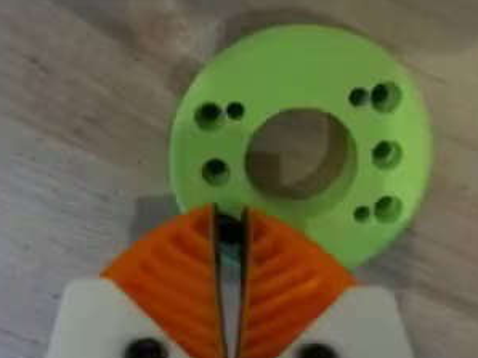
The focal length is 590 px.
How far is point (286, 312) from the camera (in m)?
0.164
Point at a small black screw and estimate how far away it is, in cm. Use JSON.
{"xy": [145, 355], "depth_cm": 14.7}
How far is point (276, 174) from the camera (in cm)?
21.6
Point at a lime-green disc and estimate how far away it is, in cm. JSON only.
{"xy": [295, 66], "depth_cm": 18.8}
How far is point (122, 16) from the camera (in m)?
0.201
